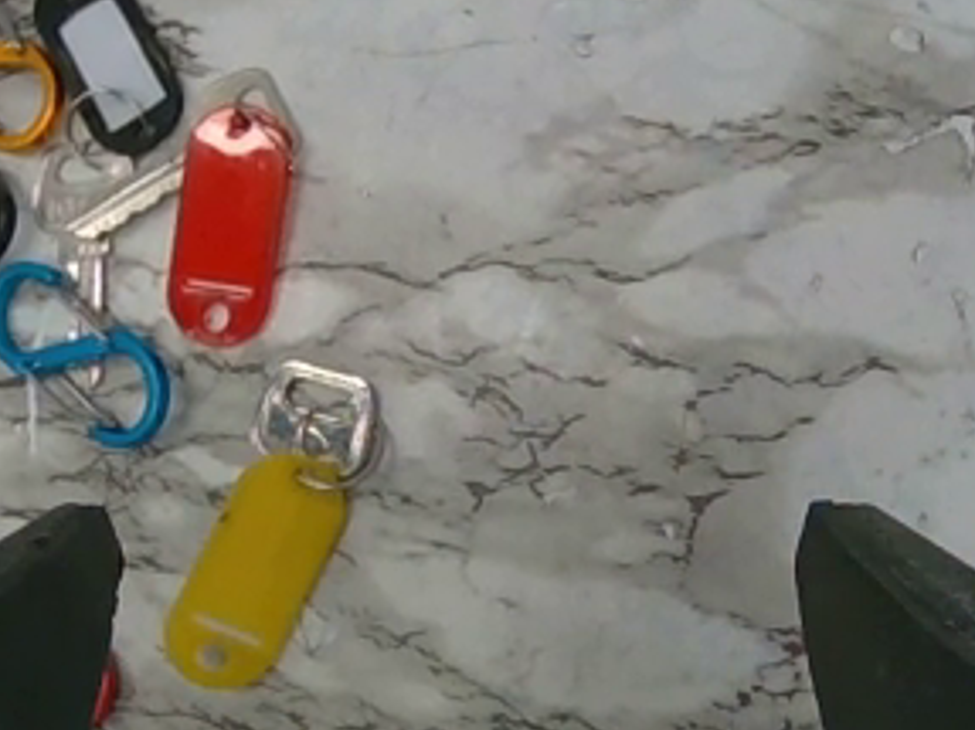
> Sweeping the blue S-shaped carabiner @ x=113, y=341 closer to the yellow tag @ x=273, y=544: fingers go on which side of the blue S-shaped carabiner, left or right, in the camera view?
left
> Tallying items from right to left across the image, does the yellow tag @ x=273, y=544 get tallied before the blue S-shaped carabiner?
yes
